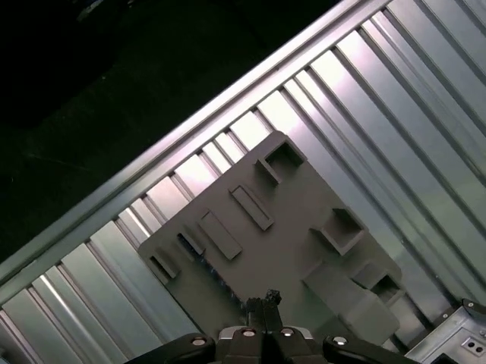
Going straight from the spot at (x=76, y=147) to the memory stick at (x=219, y=277) covers 41.2 inches.
Between the spot at (x=144, y=27) and the memory stick at (x=219, y=277), the one more in the foreground is the memory stick at (x=219, y=277).
The estimated depth of the spot at (x=76, y=147) from the camera is 44.7 inches.
The distance from the camera to the spot at (x=456, y=38) minus the distance to the spot at (x=360, y=346) comes out to 9.9 inches.
The camera is separated from the spot at (x=260, y=231) by 13.0 inches.
Measured from the camera, the spot at (x=127, y=134) is 45.0 inches away.
The straight-line distance between the spot at (x=127, y=134) and the spot at (x=144, y=27) is 17.0 inches.
Looking through the camera, the spot at (x=151, y=60) is about 45.8 inches away.
